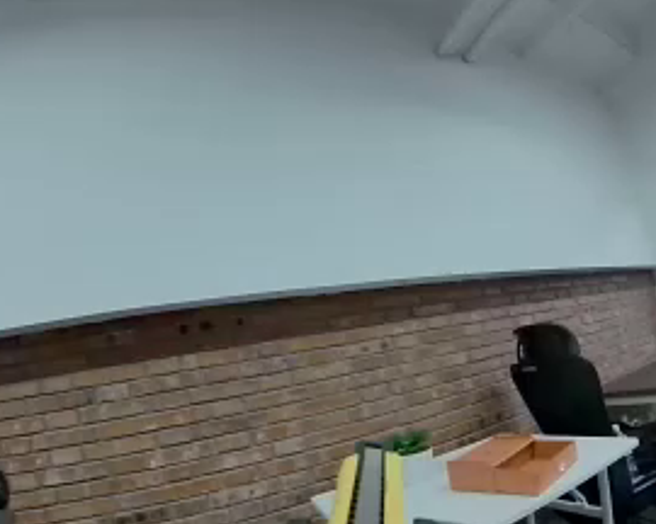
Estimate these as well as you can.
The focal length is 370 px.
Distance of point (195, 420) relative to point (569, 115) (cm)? 304.2 centimeters
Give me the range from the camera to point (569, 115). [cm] 239.4 centimeters
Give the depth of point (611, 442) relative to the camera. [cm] 76.9 centimeters
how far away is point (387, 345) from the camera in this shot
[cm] 141.5 centimeters
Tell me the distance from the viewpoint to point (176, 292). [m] 1.136 meters
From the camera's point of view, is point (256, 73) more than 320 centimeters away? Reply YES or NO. NO
